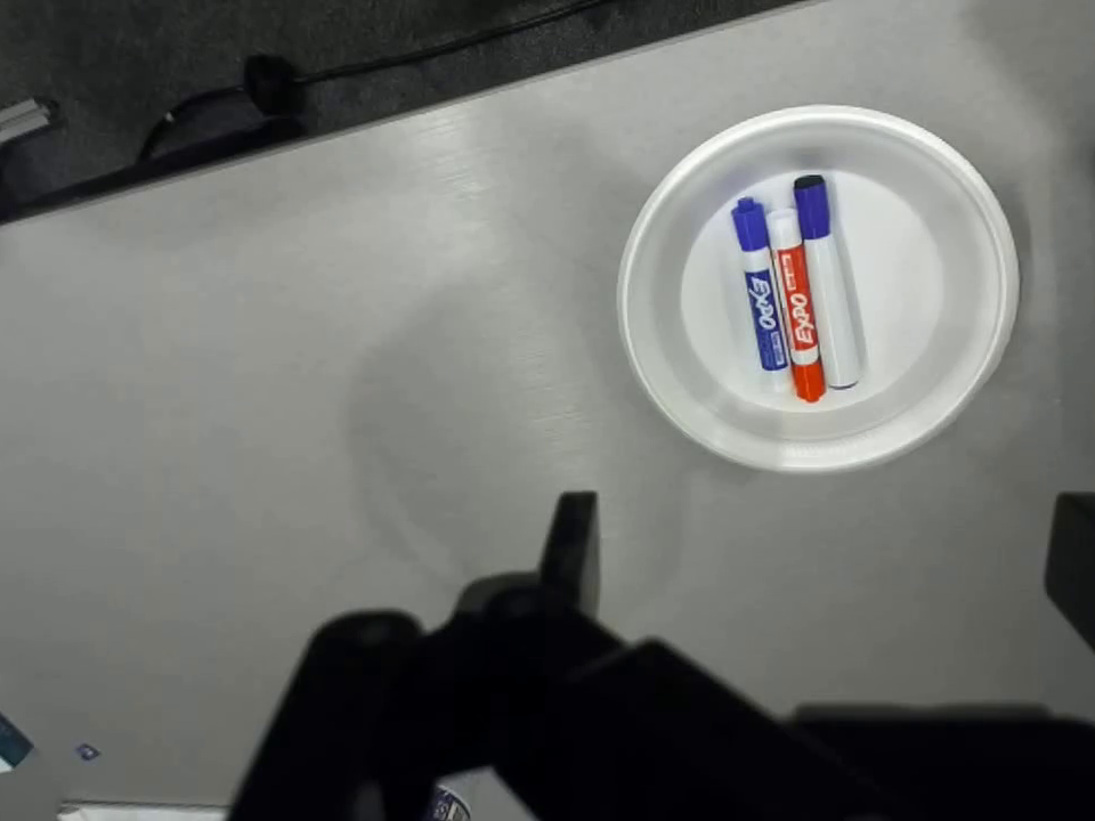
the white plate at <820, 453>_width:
8.8 in
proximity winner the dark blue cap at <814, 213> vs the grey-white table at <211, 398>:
the dark blue cap
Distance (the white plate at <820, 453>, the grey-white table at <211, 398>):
16.2 in
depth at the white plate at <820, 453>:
21.0 in
